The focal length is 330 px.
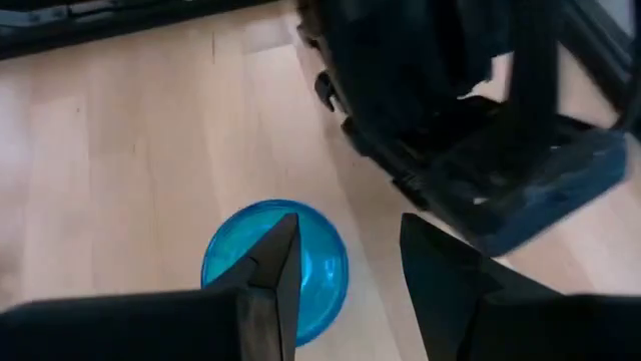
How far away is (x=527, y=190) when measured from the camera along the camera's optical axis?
0.328 ft

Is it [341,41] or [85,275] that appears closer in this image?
[341,41]

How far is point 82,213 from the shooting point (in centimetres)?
24.6

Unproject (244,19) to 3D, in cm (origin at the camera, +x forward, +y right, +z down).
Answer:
(31.9, -7.4, -15.7)

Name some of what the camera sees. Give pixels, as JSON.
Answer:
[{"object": "teal vase", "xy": [318, 270]}]

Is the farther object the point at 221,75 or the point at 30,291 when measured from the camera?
the point at 221,75

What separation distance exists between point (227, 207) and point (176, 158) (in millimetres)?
62

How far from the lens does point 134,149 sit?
0.873 ft

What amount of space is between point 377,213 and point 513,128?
0.462 ft

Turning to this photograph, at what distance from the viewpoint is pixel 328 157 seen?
26.2 cm

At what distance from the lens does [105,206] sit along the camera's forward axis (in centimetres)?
24.8

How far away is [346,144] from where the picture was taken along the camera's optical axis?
266 millimetres

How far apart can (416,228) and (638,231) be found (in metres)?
0.255

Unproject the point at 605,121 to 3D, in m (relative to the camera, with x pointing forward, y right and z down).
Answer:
(0.272, 0.241, -0.048)

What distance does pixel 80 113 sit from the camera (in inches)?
10.98

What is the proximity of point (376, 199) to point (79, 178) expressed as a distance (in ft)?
0.771

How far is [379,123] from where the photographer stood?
0.146 metres

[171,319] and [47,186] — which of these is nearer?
[171,319]
